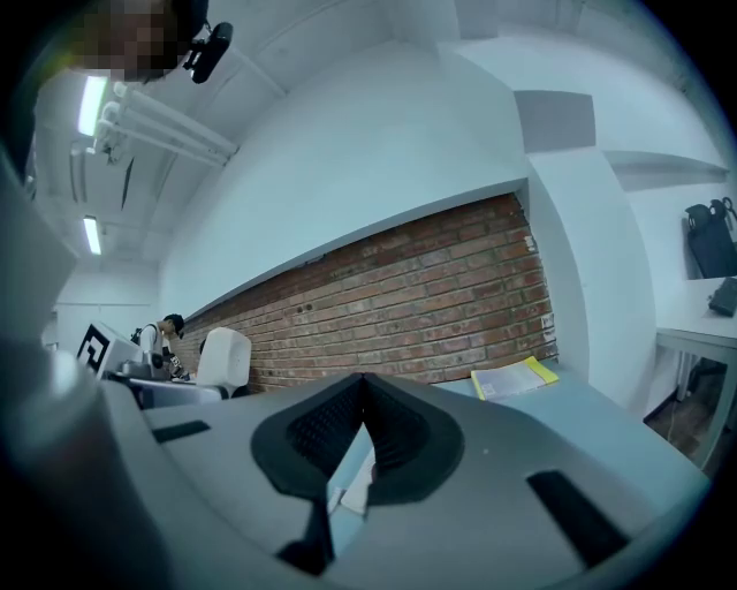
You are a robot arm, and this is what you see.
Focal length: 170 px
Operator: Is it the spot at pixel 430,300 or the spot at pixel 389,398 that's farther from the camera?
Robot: the spot at pixel 430,300
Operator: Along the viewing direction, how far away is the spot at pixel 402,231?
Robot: 0.707 meters
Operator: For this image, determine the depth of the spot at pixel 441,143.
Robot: 0.519 meters
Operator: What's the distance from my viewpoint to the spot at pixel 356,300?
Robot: 0.777 meters
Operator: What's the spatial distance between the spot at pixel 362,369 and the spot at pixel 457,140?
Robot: 1.036 meters
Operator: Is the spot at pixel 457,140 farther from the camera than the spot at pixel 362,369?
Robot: no
